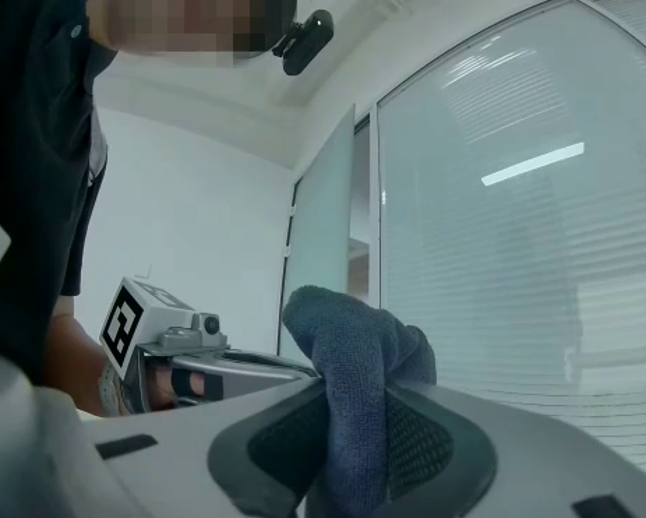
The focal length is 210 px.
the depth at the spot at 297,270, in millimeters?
1254 mm.

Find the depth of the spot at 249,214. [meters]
1.526 m.

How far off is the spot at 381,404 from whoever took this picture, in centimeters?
7.8 cm.

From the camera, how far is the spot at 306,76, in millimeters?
1771 mm.

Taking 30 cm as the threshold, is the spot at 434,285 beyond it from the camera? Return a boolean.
True

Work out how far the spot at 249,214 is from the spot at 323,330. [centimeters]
157.3 cm.

